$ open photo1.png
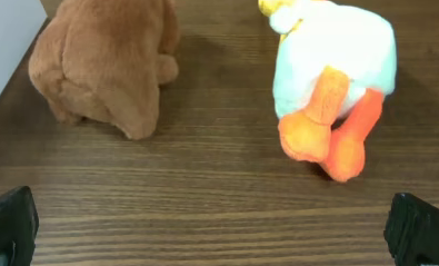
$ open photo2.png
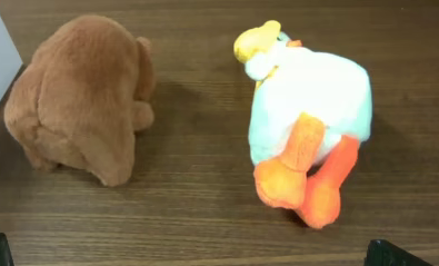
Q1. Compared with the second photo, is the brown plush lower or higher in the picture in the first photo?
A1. Higher

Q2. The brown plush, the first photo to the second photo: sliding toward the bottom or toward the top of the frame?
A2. Toward the bottom

